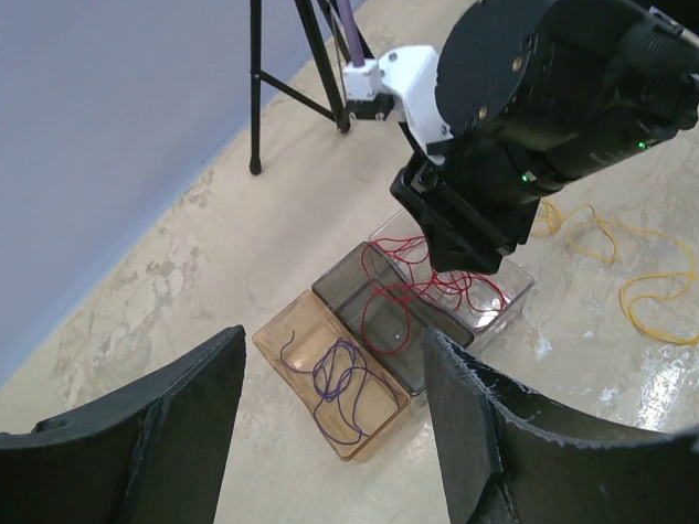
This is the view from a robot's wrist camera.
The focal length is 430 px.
Who's closer to the camera, pixel (x=385, y=38) or pixel (x=3, y=361)?
=> Pixel (x=3, y=361)
Who's closer to the camera, pixel (x=384, y=474) or pixel (x=392, y=266)?
=> Pixel (x=384, y=474)
Let me know the depth of pixel (x=254, y=78). Give it in inches.
=> ~21.4 inches
What's the distance to pixel (x=664, y=200) from the camera position? Give it in inches.
=> ~19.0 inches
Checking: how far is pixel (x=275, y=331) from my camera right now? Give it in inches.
=> ~20.3 inches
Work out how far pixel (x=385, y=38) is from pixel (x=275, y=331). Give it in inches.
=> ~22.2 inches
